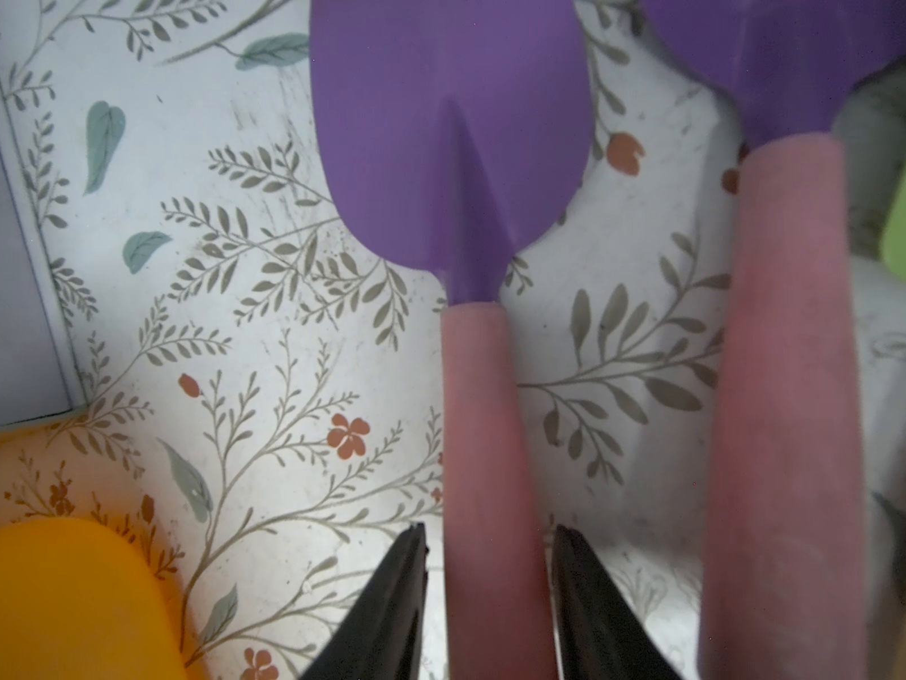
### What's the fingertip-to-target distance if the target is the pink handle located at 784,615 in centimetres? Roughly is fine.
approximately 6 cm

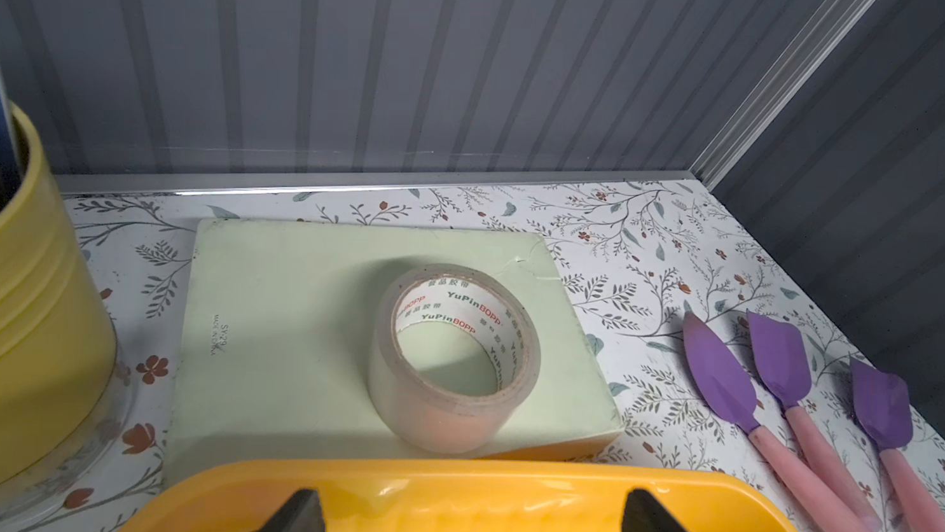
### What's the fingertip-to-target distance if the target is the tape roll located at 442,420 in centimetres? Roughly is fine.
approximately 13 cm

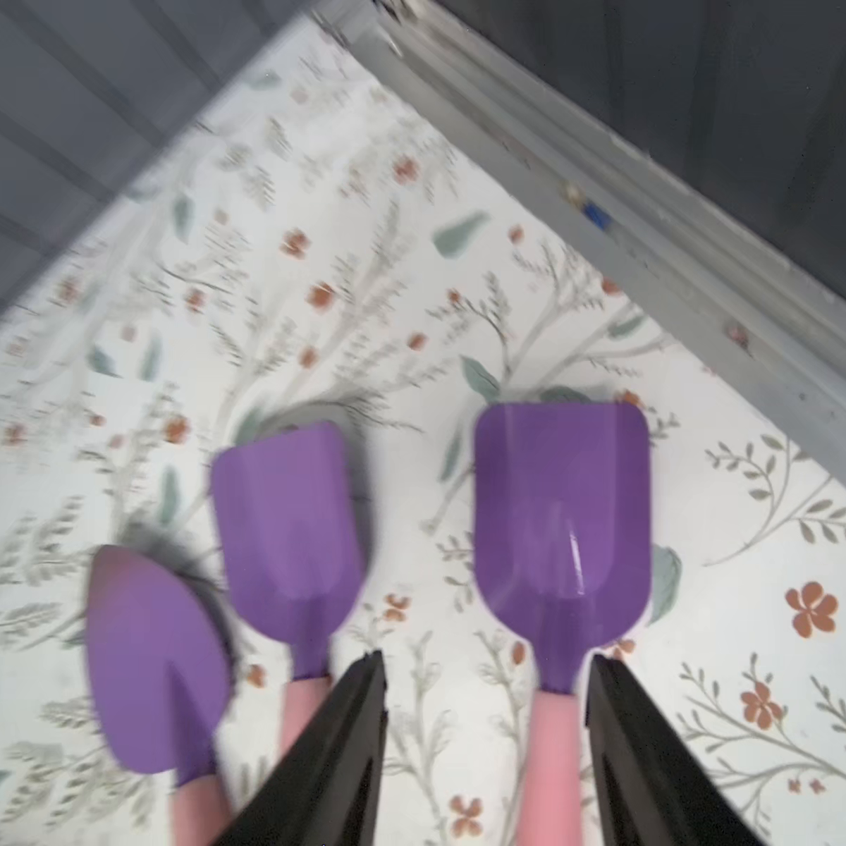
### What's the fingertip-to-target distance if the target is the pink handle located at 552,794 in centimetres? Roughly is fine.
approximately 10 cm

